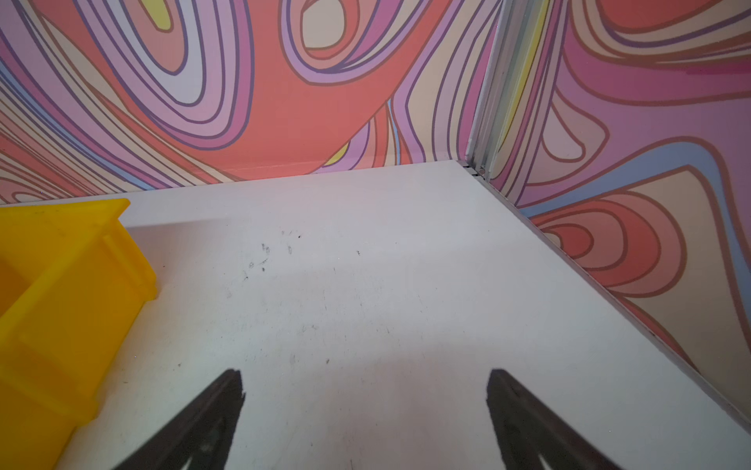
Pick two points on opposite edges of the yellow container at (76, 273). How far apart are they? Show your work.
True size ≈ 14.6 cm
Opposite edges: (78, 203), (78, 425)
Apparent size = 425 - 203 = 222 px
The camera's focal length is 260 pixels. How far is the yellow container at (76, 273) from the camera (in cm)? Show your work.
Depth = focal length · true size / apparent size = 260 · 14.6 / 222 = 17.1 cm
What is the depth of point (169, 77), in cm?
34.5
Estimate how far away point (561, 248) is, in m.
0.351
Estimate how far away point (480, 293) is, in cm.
24.0
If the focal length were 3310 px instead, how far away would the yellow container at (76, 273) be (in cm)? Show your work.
Depth = focal length · true size / apparent size = 3310 · 14.6 / 222 = 217.7 cm
